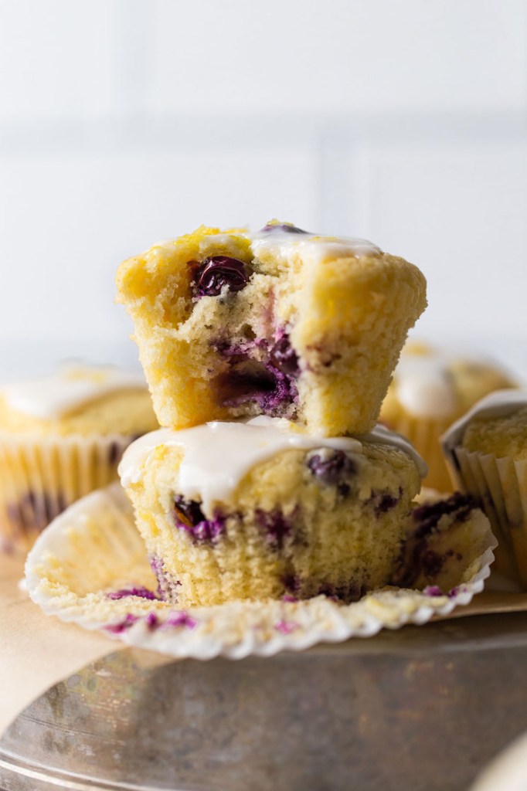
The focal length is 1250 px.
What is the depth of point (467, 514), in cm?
33.6
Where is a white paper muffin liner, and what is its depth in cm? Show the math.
Pixel: (235, 629)
Edge pixels: (26, 575), (469, 601)
Apparent size = √((469 - 26)² + (601 - 575)²) = 444 px
Actual size ≈ 10.3 cm
Distance = focal length · actual size / apparent size = 1250 · 10.3 / 444 = 29.0 cm
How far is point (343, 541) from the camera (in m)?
0.301
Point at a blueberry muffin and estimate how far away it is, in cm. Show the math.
Pixel: (269, 325)
Edge pixels: (134, 320), (406, 330)
Apparent size = √((406 - 134)² + (330 - 320)²) = 272 px
Actual size ≈ 6.7 cm
Distance = focal length · actual size / apparent size = 1250 · 6.7 / 272 = 30.8 cm
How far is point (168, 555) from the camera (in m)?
0.313
